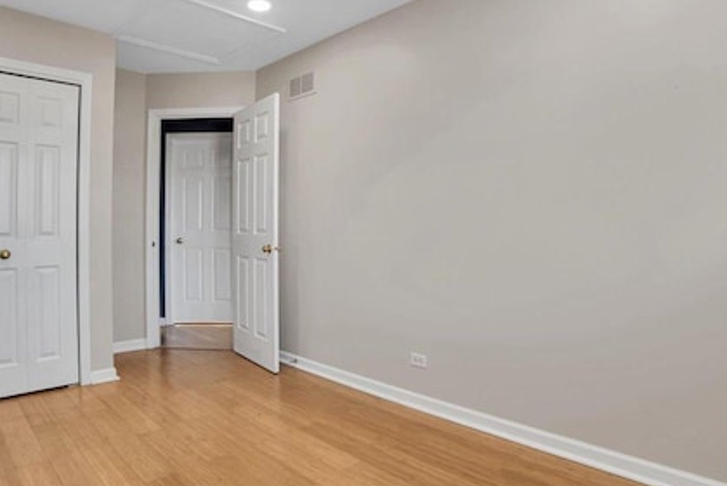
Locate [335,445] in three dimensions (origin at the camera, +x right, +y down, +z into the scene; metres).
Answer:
(-0.14, 1.07, 2.47)

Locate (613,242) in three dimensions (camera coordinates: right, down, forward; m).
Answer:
(1.20, -0.01, 2.10)

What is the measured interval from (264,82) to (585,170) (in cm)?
308

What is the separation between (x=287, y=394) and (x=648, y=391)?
2192 mm

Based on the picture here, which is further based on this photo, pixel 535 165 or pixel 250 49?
pixel 250 49

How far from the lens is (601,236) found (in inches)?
83.9

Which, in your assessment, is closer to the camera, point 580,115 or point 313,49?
point 580,115

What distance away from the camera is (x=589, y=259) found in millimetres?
2174

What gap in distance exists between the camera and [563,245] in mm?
2258

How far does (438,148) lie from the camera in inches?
109

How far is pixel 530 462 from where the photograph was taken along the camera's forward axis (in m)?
2.26

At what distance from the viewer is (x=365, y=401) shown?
3091 millimetres

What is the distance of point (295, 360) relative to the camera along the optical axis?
3.86 m

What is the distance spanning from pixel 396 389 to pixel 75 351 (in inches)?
92.8

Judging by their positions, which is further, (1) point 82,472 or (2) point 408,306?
(2) point 408,306

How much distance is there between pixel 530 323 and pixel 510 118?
1122 mm

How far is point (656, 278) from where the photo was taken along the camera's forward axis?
1980mm

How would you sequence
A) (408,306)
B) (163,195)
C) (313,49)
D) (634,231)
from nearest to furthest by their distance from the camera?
(634,231) → (408,306) → (313,49) → (163,195)

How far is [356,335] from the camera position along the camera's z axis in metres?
3.34

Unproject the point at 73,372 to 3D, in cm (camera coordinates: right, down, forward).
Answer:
(-210, 93, 336)

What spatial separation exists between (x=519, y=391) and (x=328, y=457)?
1066 mm

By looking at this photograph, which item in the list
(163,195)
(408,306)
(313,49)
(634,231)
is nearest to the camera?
(634,231)

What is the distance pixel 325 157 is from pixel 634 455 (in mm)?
2696
